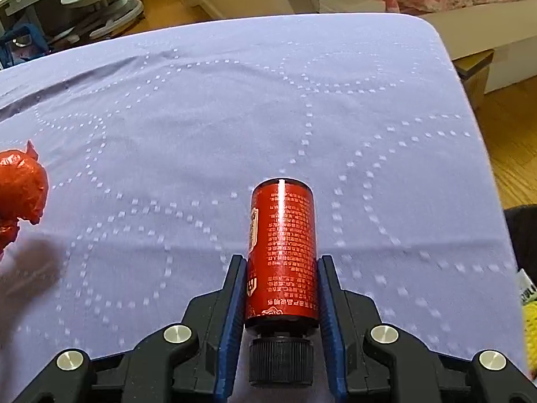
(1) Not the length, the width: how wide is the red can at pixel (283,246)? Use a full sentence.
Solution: Side to side, the width of the red can at pixel (283,246) is about 2.0 centimetres.
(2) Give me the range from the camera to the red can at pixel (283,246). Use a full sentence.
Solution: In this image, the depth of the red can at pixel (283,246) is roughly 10.6 centimetres.
